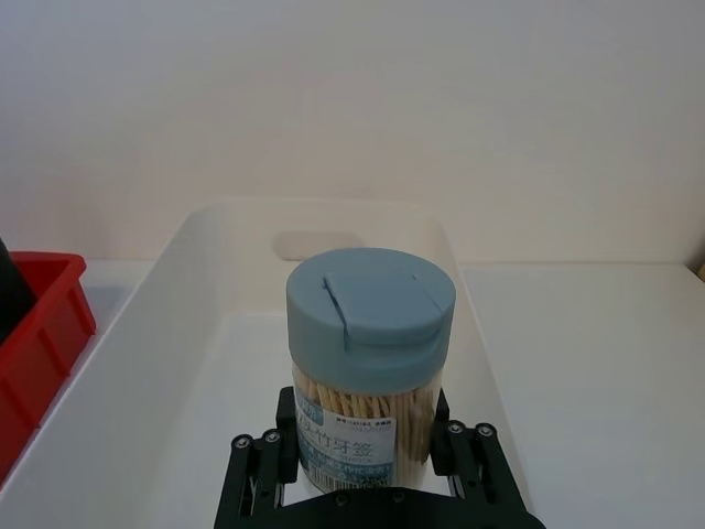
Query: Q: distance between the white box located at (193, 343) and the jar located at (369, 365)? No need to be exact. Say it as you would aloud.
Result: twenty-six centimetres
Query: does the jar located at (369, 365) exceed 20 centimetres in distance from the camera
Result: nope
Query: How much extra depth does the white box located at (193, 343) have over pixel (155, 411)? No need to be exact. Say it as you would aloud.
Result: six centimetres
Query: Report the point-to-point distance between pixel (323, 61) and pixel (424, 45). No need to be exact. Say it as you would aloud.
Result: eight centimetres
Query: How distant is pixel (600, 240) from pixel (635, 487)? No need to be exact. Say it as you would aloud.
Result: twenty-seven centimetres
Query: Okay, how far behind pixel (635, 487) does pixel (323, 61) sit? No need to be exact. Say it as you would aloud.
Result: nine centimetres
Query: Compare the depth of pixel (424, 45) and pixel (600, 240). Which is farther?
Result: pixel (600, 240)
Query: I need to know if pixel (153, 251) is closer than 30 centimetres to the camera.
Result: nope
